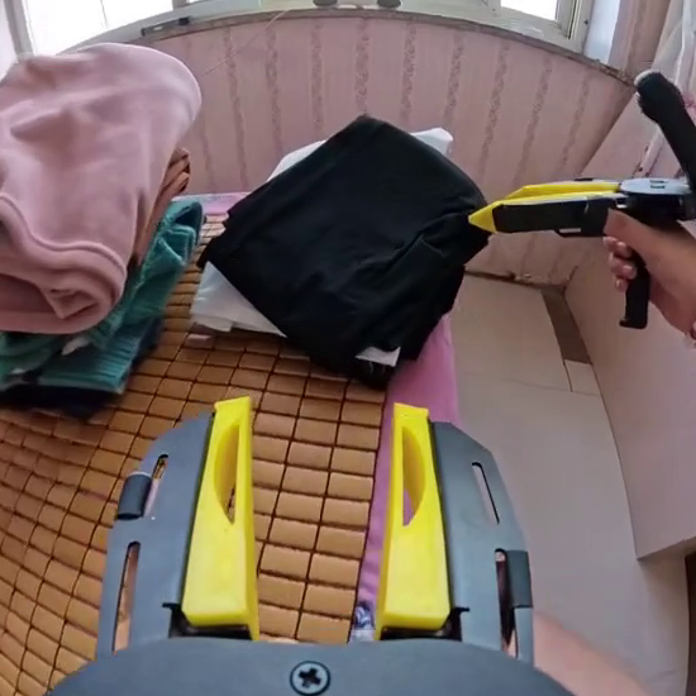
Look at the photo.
### Tell me by how much point x=367, y=306 is farther from the camera than point x=303, y=668. [cm] Answer in JSON.
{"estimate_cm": 37.2}

### Point x=495, y=186 is further than point x=44, y=495 by how much? [cm] Answer in JSON.
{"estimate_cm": 83.6}

### Would you say point x=356, y=397 or point x=87, y=149 is farther from the camera? Answer in JSON.
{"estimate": "point x=356, y=397"}

### what depth is point x=397, y=272 at
[cm] Answer in JSON.
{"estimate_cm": 41.4}

### What is the Euclidean distance between point x=303, y=668 and point x=367, y=306? [cm] Answer in JSON.
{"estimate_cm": 38.6}

